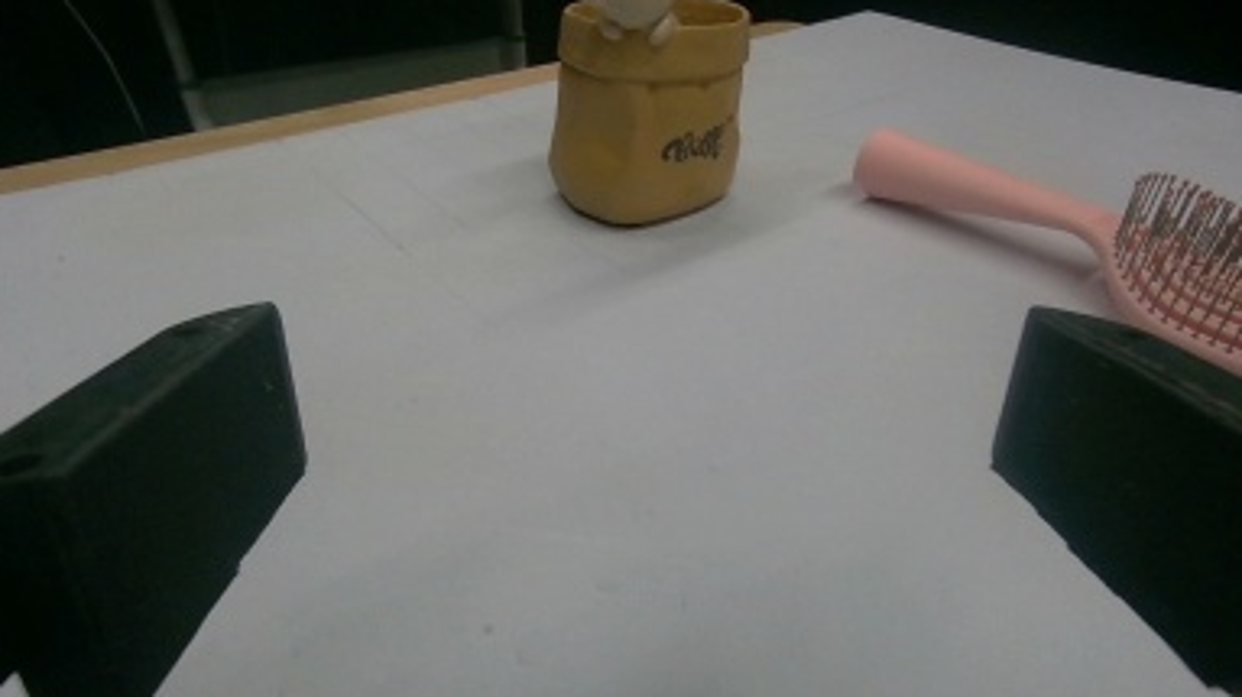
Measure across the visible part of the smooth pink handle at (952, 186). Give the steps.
Actual size ≈ 10.1 cm
Endpoints: (861, 156), (1110, 239)
Apparent size = sqrt((1110 - 861)^2 + (239 - 156)^2) = 262 px
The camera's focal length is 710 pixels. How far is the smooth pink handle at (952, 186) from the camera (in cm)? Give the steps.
Depth = focal length * actual size / apparent size = 710 * 10.1 / 262 = 27.4 cm
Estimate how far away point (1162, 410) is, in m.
0.065
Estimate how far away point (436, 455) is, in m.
0.192
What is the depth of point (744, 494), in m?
0.183
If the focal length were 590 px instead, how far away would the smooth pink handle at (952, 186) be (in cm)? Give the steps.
Depth = focal length * actual size / apparent size = 590 * 10.1 / 262 = 22.7 cm
